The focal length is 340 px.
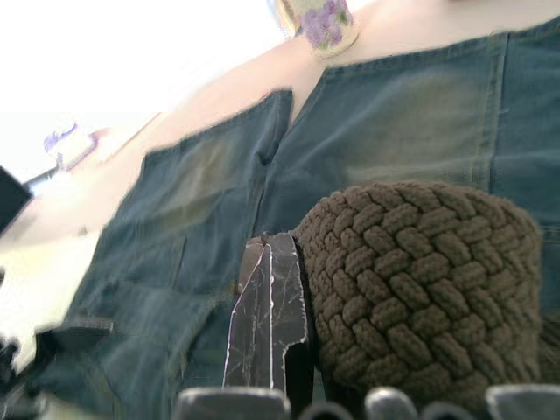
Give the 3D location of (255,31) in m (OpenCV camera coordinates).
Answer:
(-0.058, -0.400, 0.784)

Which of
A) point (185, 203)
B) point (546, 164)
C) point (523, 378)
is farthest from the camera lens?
point (185, 203)

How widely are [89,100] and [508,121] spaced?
3.662ft

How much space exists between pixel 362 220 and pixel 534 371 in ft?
0.133

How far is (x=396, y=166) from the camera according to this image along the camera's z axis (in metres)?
0.274

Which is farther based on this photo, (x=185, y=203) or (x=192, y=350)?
(x=185, y=203)

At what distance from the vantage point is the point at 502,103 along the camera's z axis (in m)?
0.264

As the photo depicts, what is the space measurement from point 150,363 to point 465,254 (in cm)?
26.6

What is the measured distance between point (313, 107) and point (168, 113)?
403 millimetres

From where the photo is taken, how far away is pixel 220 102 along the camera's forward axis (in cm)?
57.7

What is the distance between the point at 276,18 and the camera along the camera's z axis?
752 millimetres

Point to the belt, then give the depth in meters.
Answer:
[430,290], 0.060 meters

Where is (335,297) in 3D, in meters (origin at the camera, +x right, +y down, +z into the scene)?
(0.010, 0.017, 0.064)

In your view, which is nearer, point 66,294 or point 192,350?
point 192,350

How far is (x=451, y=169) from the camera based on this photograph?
245 millimetres

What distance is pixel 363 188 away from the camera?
7.2cm

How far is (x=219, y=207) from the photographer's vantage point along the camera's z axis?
0.363 metres

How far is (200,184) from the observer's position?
16.63 inches
